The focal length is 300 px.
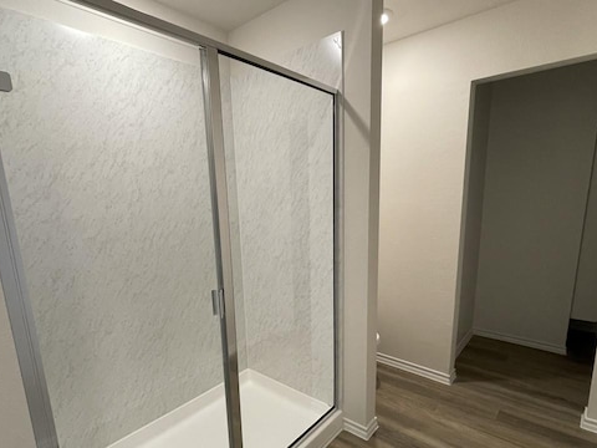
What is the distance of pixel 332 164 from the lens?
5.76ft

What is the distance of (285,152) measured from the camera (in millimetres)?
2006

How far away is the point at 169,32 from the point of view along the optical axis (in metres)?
1.01

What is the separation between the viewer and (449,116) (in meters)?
2.15

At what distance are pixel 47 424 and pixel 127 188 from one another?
1.29m

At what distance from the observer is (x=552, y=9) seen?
5.88 feet

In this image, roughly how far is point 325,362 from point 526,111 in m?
2.68

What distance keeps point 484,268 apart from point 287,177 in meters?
2.27

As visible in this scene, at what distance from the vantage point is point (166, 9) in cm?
179

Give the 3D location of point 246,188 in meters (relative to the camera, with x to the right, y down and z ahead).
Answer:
(-0.38, -0.25, 2.15)

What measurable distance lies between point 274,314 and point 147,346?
864 mm

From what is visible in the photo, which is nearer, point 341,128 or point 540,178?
point 341,128

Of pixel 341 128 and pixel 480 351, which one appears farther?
pixel 480 351

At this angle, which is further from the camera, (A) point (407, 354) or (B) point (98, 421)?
(A) point (407, 354)

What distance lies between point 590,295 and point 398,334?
70.4 inches

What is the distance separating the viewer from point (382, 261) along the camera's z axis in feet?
8.51

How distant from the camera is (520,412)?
82.1 inches

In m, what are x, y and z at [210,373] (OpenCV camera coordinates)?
(-0.65, 1.09, 2.18)

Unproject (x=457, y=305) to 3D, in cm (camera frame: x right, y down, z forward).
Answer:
(118, 61, 236)

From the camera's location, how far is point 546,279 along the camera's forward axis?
281cm

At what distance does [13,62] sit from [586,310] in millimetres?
4436
